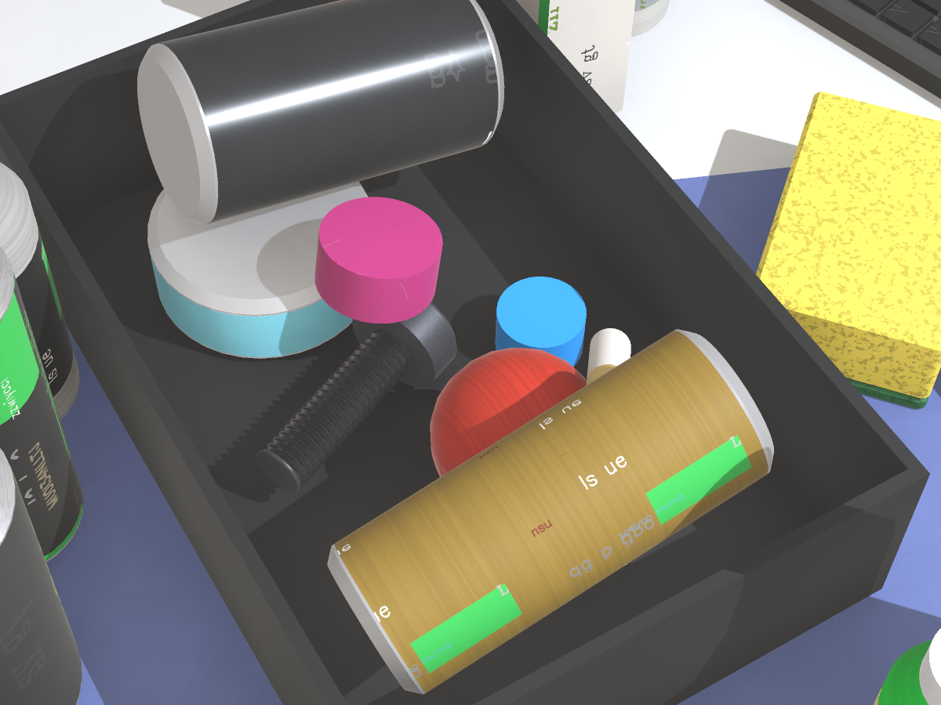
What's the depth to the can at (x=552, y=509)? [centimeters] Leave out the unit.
51.5
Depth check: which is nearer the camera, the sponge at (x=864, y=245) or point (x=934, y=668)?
point (x=934, y=668)
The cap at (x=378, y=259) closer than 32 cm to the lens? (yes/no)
No
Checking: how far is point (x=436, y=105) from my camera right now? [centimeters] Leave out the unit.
63.6
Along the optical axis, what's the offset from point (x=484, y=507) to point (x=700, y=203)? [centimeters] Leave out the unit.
19.9
